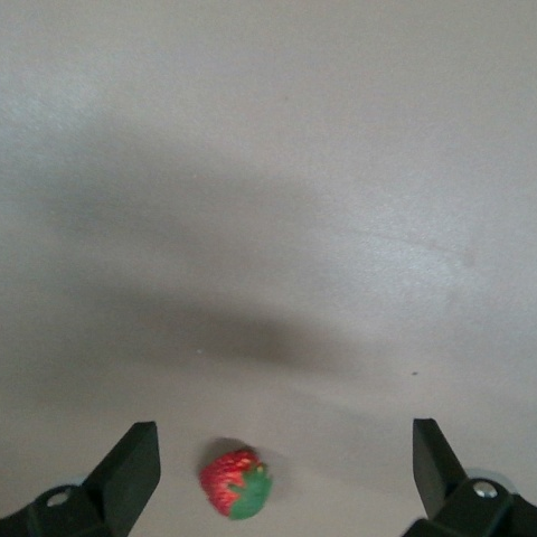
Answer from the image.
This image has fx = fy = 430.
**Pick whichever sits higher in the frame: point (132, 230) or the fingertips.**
Point (132, 230)

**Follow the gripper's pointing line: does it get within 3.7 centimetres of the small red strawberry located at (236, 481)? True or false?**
False

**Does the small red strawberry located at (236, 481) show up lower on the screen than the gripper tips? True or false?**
True

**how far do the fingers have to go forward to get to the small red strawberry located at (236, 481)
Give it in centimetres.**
~3.9 centimetres

